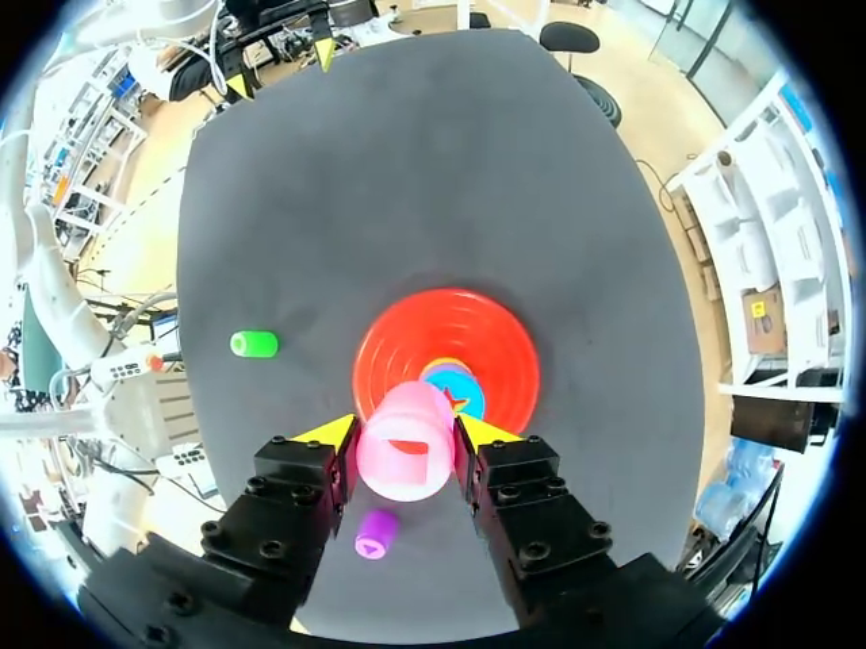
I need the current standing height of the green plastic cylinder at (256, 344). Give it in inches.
It's 2.1 in tall.
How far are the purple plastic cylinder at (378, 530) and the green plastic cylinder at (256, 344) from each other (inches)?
approx 8.7 in
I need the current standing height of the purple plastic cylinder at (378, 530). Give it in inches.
Its top is 2.1 in up.
